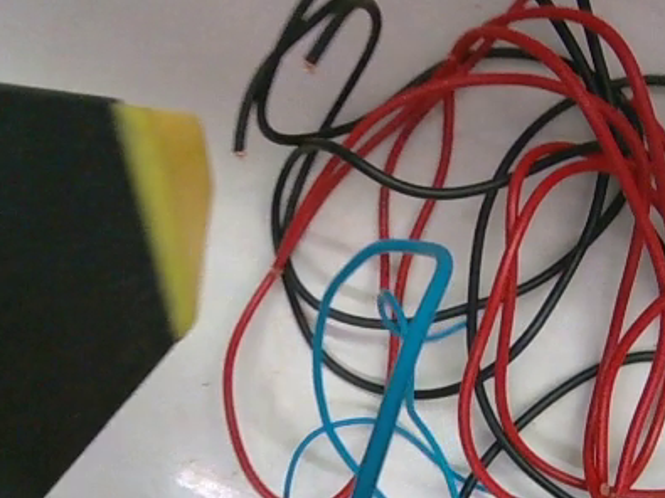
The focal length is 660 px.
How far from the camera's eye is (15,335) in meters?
0.077

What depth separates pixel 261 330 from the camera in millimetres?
224

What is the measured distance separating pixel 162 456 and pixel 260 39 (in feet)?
0.487

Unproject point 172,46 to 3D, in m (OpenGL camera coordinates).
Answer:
(-0.056, 0.070, -0.235)

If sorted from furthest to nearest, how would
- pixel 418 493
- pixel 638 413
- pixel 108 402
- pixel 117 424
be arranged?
pixel 117 424 > pixel 418 493 > pixel 638 413 > pixel 108 402

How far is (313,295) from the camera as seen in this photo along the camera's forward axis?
0.221 metres

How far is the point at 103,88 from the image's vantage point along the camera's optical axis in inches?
9.42

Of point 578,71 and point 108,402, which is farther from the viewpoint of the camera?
point 578,71

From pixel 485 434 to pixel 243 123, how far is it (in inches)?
4.89

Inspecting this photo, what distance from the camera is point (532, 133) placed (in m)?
0.200

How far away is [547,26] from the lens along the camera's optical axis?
210 mm

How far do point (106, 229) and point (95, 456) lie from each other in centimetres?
17.9

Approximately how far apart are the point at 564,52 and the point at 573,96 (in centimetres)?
3.1

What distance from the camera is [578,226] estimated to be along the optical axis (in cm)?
20.6

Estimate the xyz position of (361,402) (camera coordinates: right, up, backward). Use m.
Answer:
(0.009, -0.051, -0.216)

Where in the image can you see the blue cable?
(381,411)

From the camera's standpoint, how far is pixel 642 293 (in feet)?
0.660

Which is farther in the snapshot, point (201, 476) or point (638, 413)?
point (201, 476)
